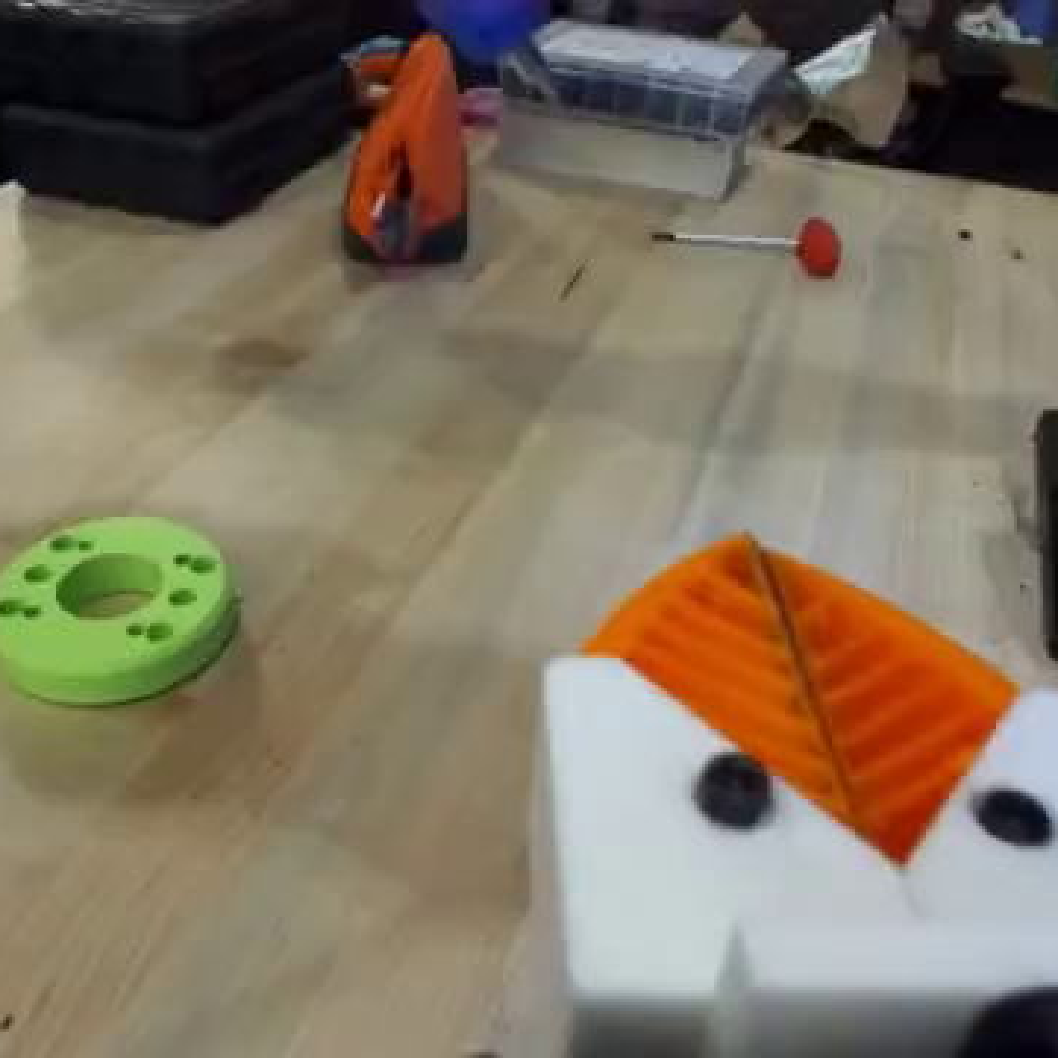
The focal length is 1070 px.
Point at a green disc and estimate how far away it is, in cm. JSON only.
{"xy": [113, 615], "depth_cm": 41.3}
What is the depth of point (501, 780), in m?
0.362
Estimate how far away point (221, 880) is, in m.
0.326
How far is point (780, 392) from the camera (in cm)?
58.6
